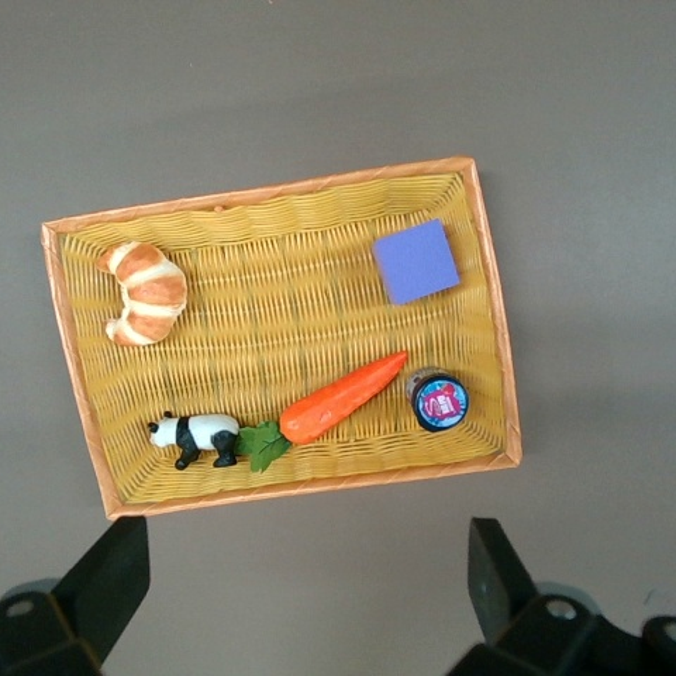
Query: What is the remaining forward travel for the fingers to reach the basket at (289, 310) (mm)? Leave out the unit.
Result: 392
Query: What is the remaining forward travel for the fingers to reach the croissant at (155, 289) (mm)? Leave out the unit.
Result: 343
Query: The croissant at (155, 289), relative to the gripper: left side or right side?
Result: left
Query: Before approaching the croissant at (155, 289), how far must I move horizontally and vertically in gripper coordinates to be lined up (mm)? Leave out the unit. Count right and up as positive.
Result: (-161, 82)
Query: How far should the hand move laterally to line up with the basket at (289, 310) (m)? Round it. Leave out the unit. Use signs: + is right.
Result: -0.04
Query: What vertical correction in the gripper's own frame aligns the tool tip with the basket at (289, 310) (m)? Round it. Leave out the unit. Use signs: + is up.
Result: 0.06
